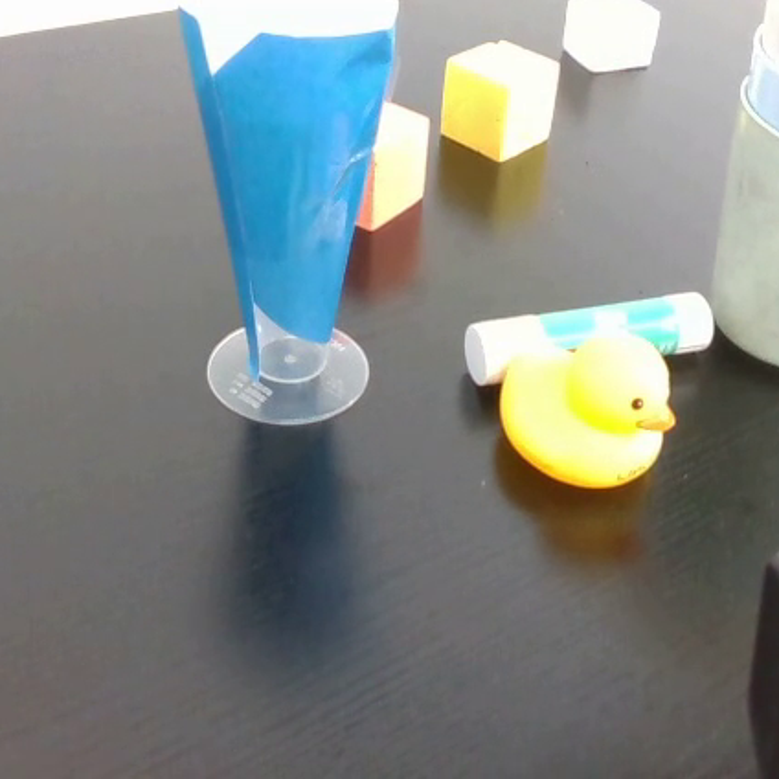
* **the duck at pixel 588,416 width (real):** 49 mm
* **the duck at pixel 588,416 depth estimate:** 308 mm
